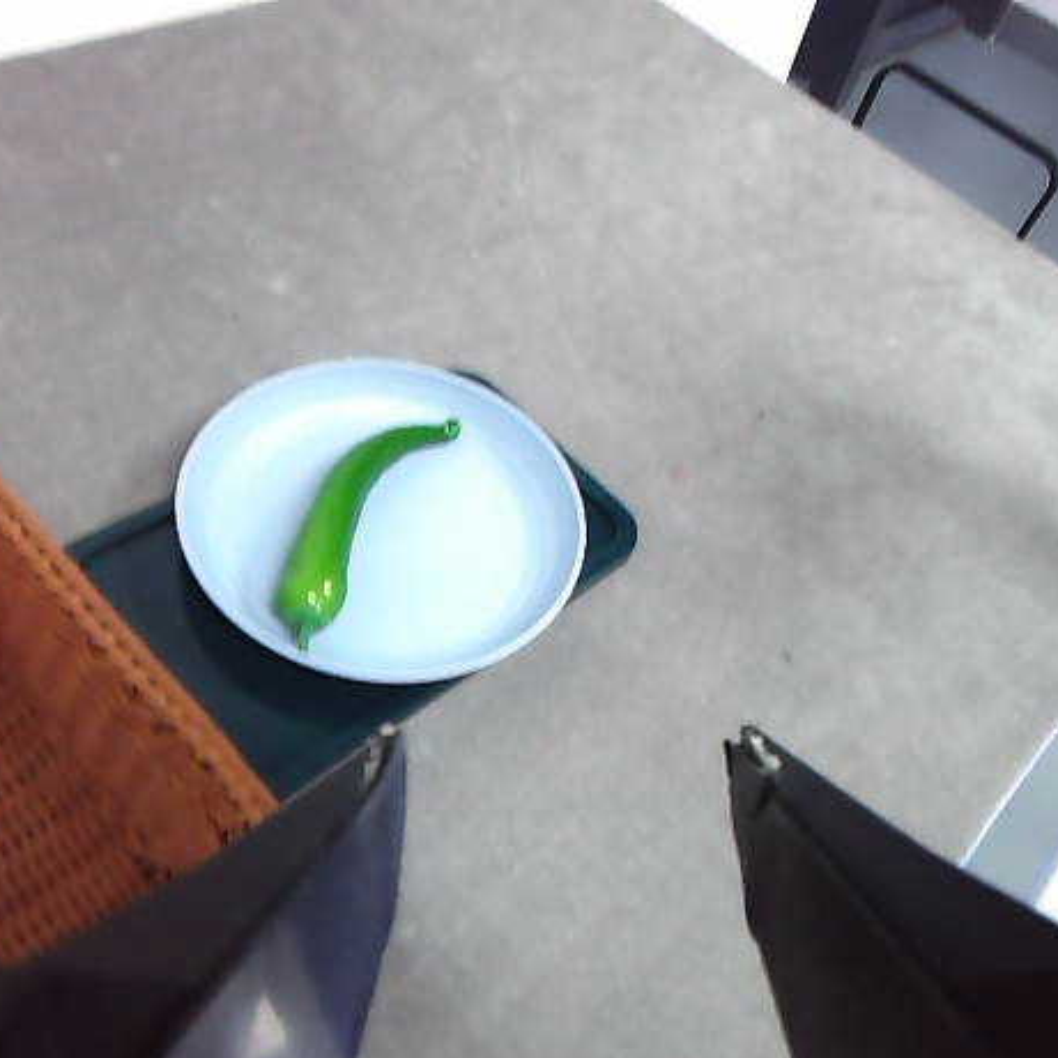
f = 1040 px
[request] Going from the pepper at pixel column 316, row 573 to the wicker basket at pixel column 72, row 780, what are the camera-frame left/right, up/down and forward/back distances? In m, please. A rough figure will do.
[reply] left by 0.08, down by 0.08, back by 0.07
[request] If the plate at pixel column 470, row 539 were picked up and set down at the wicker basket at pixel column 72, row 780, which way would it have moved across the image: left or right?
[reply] left
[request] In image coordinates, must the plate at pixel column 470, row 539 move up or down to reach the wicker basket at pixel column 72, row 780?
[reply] down
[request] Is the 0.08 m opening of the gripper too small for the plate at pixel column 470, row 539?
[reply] Yes
